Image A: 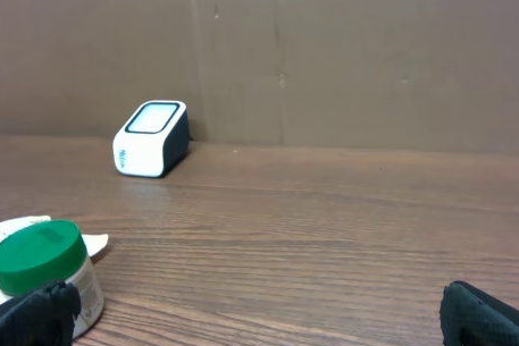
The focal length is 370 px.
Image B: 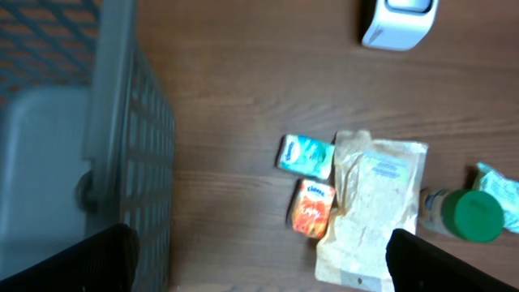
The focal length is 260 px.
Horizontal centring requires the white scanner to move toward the left.
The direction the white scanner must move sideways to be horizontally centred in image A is right.
